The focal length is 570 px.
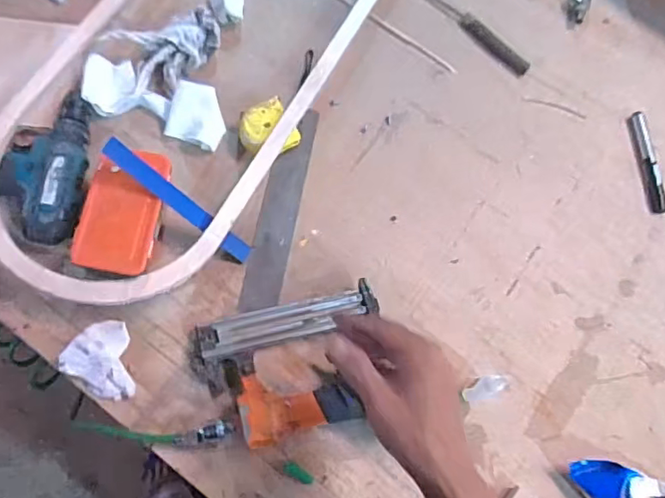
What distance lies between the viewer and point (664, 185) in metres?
0.781

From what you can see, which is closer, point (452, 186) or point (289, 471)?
point (289, 471)

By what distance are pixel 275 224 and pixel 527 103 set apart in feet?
1.265

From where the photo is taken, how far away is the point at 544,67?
0.824 m

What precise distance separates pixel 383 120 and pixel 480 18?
208 mm

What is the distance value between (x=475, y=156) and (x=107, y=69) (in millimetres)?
481

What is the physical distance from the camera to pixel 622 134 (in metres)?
0.802

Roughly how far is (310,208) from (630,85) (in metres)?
0.474

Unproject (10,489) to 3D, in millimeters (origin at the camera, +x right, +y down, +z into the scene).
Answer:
(-726, 542, 1189)

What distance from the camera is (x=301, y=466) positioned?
0.593 metres

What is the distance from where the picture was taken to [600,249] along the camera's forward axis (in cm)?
73.8

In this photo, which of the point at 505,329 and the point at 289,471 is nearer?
the point at 289,471

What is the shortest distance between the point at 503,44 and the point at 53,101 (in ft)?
1.961

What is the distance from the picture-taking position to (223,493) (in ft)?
1.875

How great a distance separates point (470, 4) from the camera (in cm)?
84.2

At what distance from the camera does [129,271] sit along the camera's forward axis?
0.577 meters

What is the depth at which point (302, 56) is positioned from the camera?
0.770 metres

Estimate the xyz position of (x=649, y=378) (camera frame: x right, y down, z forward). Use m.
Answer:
(0.358, 0.150, 0.696)

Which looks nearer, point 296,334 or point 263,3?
point 296,334

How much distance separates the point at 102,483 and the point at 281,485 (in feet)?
2.841

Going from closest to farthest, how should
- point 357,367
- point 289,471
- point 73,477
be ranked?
1. point 357,367
2. point 289,471
3. point 73,477

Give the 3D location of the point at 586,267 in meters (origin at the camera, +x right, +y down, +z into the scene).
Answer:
(0.302, 0.024, 0.728)

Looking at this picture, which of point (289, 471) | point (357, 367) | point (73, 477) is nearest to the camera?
point (357, 367)
